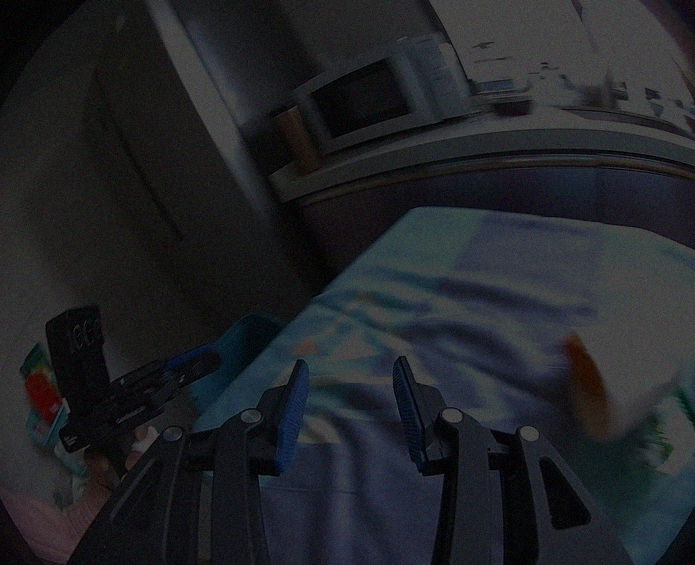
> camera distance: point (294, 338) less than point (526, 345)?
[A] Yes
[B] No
B
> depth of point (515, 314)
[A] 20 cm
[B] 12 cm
A
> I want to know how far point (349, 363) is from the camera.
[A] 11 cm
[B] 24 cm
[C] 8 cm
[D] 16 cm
B
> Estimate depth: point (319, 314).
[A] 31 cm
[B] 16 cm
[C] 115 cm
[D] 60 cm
A
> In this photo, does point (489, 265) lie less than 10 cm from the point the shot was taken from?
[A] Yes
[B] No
B
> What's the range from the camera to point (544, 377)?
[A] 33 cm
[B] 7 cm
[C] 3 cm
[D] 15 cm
D
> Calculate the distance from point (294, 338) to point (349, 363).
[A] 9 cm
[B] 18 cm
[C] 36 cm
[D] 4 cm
A
